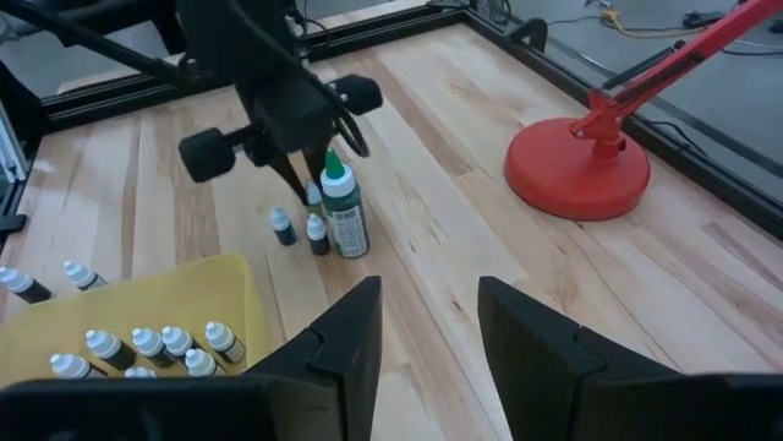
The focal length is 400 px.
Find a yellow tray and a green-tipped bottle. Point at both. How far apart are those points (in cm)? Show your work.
Yellow tray: pixel (202, 293), depth ~ 33.2 cm
Green-tipped bottle: pixel (344, 207), depth ~ 34.1 cm
Difference in the image plane ~ 13.8 cm
Depth difference = 34.1 - 33.2 = 0.9 cm
Straight-line distance = sqrt(difference in the image plane**2 + depth difference**2) = sqrt(13.8**2 + 0.9**2) = 13.8 cm
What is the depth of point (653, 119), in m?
0.50
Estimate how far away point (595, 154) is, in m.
0.42
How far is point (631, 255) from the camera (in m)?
0.37
